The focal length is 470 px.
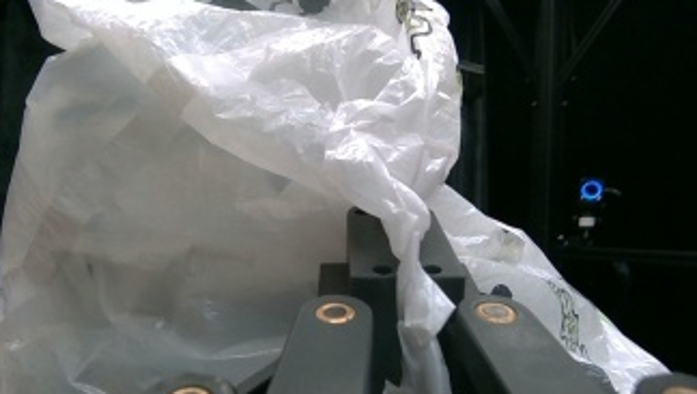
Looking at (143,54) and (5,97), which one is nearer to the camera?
(143,54)

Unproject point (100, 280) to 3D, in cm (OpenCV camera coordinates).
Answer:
(-7.6, 2.6, 14.0)

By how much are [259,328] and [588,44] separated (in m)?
1.684

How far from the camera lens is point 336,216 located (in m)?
0.119

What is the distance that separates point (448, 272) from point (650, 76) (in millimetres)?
1595

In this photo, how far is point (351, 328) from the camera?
0.226 ft

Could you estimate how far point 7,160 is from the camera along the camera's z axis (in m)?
1.756

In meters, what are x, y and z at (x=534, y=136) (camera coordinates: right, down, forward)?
(0.636, -0.205, 1.616)

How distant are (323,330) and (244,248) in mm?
72

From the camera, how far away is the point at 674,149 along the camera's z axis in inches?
51.48

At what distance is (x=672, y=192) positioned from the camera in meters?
1.302

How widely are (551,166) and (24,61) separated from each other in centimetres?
201.3

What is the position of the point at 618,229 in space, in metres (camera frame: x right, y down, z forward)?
(0.831, 0.101, 1.442)

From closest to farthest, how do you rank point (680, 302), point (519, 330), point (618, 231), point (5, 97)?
point (519, 330) < point (680, 302) < point (618, 231) < point (5, 97)

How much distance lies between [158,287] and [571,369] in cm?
11.8

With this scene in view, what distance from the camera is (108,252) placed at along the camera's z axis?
138 millimetres

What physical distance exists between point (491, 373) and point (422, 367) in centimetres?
1.7

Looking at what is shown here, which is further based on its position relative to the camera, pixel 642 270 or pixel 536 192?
pixel 536 192

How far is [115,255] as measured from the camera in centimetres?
13.9

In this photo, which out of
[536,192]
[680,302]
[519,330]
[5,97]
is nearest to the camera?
[519,330]

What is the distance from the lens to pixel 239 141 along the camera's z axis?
0.098 metres

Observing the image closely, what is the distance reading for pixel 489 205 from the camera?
1.540 meters

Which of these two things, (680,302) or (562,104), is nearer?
(680,302)
